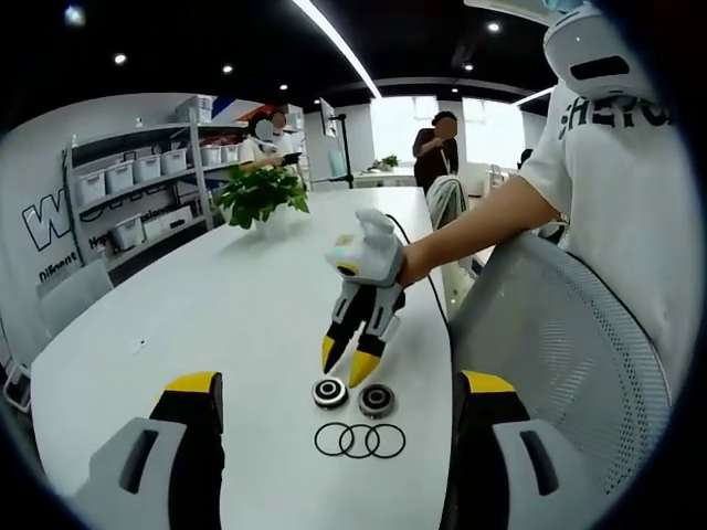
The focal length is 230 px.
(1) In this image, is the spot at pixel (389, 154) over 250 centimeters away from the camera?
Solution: Yep
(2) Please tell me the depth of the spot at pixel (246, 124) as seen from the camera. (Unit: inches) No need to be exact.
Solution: 103
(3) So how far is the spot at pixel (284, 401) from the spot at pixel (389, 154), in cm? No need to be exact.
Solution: 576
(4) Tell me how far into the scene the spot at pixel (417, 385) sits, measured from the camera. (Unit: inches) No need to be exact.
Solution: 10
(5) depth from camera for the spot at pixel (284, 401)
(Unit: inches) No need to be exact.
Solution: 10
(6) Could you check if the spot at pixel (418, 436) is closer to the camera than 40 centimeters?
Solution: Yep
